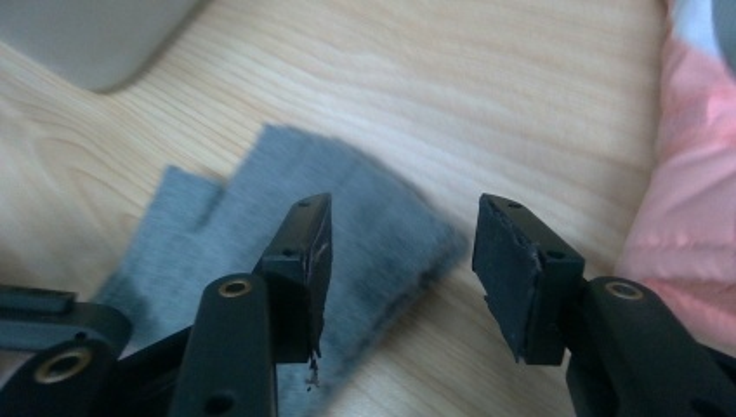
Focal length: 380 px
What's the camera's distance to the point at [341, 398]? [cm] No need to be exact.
About 13 centimetres.
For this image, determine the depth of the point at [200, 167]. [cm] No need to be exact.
Somewhere near 18 centimetres.
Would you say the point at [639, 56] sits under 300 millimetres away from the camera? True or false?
true
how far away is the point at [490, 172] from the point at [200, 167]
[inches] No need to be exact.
The distance is about 5 inches.
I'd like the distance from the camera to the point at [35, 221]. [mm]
The depth is 191 millimetres.
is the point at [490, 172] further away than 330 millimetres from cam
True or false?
false
